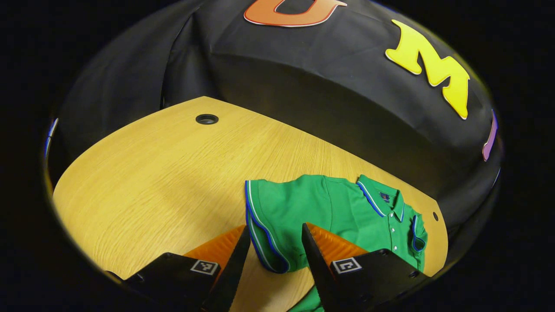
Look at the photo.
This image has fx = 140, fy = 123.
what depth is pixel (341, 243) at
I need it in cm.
around 8.2 cm

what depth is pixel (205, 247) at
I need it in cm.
around 7.7 cm

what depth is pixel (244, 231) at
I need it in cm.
around 12.0 cm

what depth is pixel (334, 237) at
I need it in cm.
around 9.5 cm

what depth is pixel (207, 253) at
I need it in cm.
around 7.0 cm

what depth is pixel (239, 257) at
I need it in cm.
around 8.4 cm

